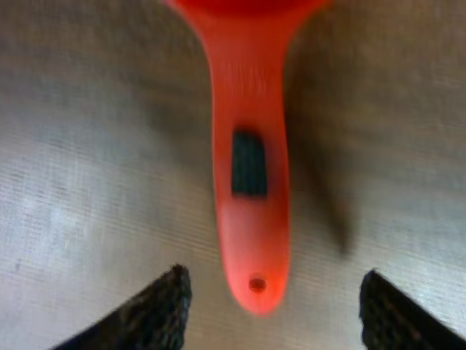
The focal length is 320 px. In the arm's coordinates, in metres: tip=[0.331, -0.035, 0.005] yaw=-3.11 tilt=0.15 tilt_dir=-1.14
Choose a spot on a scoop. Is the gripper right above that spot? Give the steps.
Scoop: at (245, 28)
Where the gripper would land: (277, 287)
Offset right in the image ~ -0.007 m
Offset up in the image ~ 0.070 m
Image right, in the arm's axes = (cos(yaw), sin(yaw)) = (cos(-3.11), sin(-3.11)) = (-1.000, -0.032)
Image up, in the arm's axes = (-sin(yaw), cos(yaw)) = (0.032, -1.000)
Move = offset right * image right + offset up * image up = -0.007 * (-1.000, -0.032) + 0.070 * (0.032, -1.000) = (0.009, -0.070) m
New position = tip + move = (0.331, -0.035) + (0.009, -0.070) = (0.340, -0.105) m
Length of the move = sqrt(0.009**2 + (-0.070)**2) = 0.071 m
Lined up (within 0.02 m)? 0.071 >= 0.02, so no
